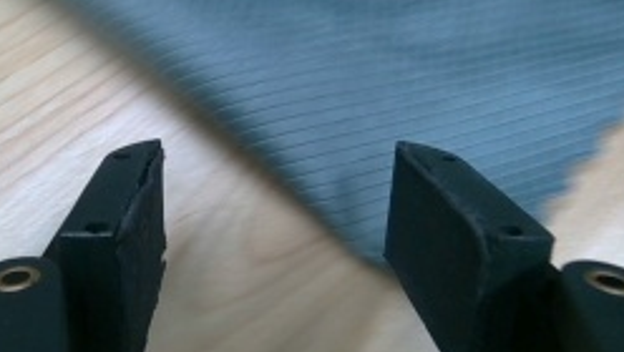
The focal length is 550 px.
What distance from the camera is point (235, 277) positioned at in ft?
0.37

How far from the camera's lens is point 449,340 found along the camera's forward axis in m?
0.08

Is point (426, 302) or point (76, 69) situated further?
point (76, 69)

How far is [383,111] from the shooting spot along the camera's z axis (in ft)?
0.37

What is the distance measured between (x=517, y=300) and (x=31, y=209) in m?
0.09

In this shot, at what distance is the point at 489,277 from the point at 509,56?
2.66 inches

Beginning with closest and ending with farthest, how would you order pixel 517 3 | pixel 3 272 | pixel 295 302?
pixel 3 272 < pixel 295 302 < pixel 517 3

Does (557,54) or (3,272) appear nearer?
(3,272)

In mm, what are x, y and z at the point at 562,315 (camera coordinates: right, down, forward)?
(29, 16, 70)

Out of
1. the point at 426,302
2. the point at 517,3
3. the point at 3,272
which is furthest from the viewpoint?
the point at 517,3

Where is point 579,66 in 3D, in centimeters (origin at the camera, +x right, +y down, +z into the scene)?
(6.3, -2.7, 14.1)

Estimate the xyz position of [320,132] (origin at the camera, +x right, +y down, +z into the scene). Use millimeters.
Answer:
(1, -9, 106)

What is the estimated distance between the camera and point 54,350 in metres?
0.05

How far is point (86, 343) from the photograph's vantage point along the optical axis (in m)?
0.07

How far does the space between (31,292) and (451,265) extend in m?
0.06

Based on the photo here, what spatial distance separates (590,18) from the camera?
0.484 feet

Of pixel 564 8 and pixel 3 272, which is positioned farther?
pixel 564 8

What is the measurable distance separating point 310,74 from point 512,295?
0.189 feet

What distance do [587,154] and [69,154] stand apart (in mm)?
117

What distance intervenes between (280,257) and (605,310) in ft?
0.20

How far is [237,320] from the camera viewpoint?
0.11 metres

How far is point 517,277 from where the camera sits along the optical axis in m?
0.07

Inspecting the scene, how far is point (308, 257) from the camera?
11.6cm
